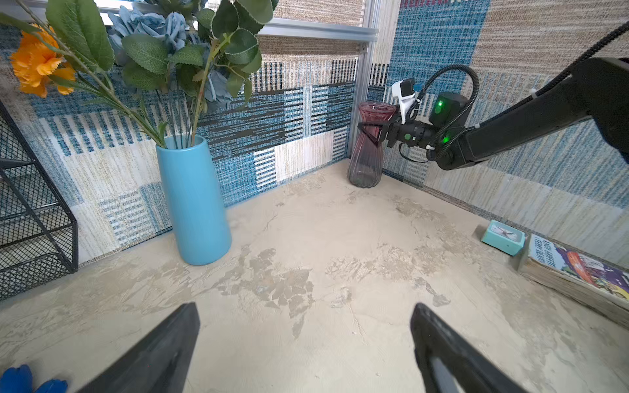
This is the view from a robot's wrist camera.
Operator question: how far should I jog the arm left/right and up/down to center on the veined leaf at (x=145, y=48)? In millimetres, please. 183 mm to the left, 112 mm up
does the blue vase fall within 200 mm of gripper tips
Yes or no? No
Forward gap along the approach axis between gripper tips and the veined leaf at (x=145, y=48)? In millimetres, please. Roughly 246 mm
